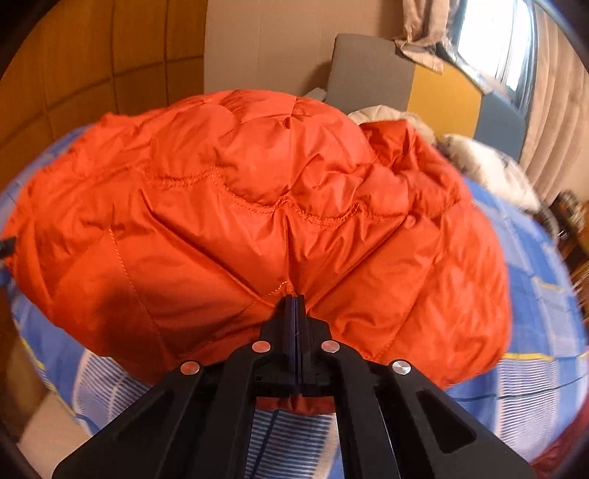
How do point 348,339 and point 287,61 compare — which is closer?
point 348,339

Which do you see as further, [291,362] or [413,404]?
[291,362]

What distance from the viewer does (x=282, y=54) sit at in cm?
100.1

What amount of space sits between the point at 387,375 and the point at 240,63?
5.469 feet

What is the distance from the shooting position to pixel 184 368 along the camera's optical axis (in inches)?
2.44

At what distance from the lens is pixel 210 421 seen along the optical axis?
41 millimetres

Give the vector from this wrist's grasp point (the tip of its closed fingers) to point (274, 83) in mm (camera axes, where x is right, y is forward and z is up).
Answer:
(-132, 1034, 1072)

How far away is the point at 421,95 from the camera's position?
73.4 centimetres

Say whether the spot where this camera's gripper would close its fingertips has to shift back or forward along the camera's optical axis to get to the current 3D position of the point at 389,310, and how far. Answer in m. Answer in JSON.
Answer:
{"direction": "back", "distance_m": 0.022}

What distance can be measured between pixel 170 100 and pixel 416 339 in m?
1.559

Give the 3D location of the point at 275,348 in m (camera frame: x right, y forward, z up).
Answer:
(-0.007, 0.079, -0.038)

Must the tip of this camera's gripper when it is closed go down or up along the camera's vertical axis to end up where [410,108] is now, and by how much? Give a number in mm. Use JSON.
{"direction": "up", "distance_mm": 664}

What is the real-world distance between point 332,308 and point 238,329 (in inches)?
1.93

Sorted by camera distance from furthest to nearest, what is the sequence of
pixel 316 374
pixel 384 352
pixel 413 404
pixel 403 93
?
pixel 403 93 → pixel 384 352 → pixel 316 374 → pixel 413 404

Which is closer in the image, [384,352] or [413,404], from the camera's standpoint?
[413,404]

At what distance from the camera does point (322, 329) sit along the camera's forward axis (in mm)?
91

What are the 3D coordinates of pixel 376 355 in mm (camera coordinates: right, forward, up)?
(43, 103, -57)

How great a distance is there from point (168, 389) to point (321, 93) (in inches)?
41.05

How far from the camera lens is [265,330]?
89 millimetres

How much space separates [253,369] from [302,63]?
58.49 inches

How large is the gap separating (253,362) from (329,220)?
0.267ft

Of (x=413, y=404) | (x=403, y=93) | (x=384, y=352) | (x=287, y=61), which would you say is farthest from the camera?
(x=287, y=61)

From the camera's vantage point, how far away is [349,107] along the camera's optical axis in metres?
0.854

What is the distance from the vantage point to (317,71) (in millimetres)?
1038

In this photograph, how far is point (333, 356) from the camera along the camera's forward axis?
2.78 inches

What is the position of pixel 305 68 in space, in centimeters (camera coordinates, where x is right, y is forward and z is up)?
(6.5, 104.3, 106.3)

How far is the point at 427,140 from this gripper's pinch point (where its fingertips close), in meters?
0.931
